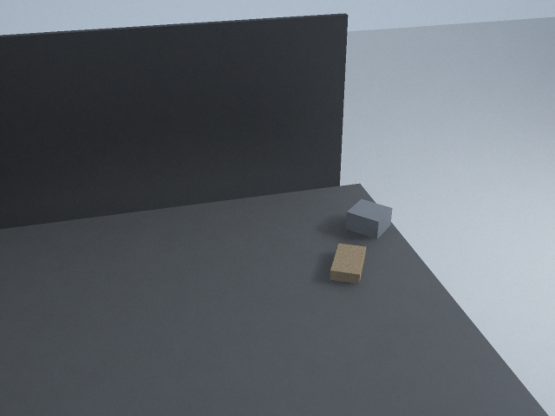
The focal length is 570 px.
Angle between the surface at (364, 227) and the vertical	0°
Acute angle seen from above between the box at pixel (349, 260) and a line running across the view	76°
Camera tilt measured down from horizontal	30°
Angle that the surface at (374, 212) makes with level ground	0°
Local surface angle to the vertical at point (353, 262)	90°
